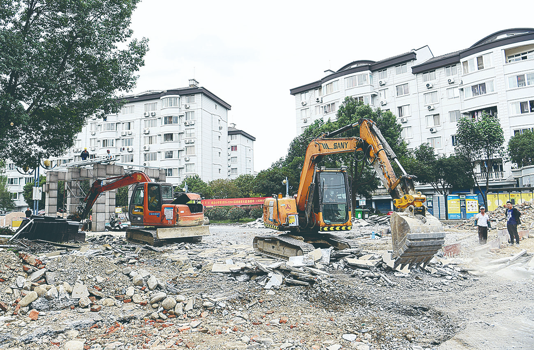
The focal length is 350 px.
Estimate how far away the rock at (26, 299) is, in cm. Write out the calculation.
Edges: (21, 306), (36, 292)
Physical size ≈ 37.9 cm
Size in pixels = √((36 - 21)² + (306 - 292)²) = 21 px
Depth = focal length × physical size / size in pixels = 350 × 37.9 / 21 = 631.7 cm
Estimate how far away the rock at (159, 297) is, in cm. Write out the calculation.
Edges: (150, 300), (166, 294)
Physical size ≈ 33.1 cm
Size in pixels = √((166 - 150)² + (300 - 294)²) = 17 px
Depth = focal length × physical size / size in pixels = 350 × 33.1 / 17 = 681.5 cm
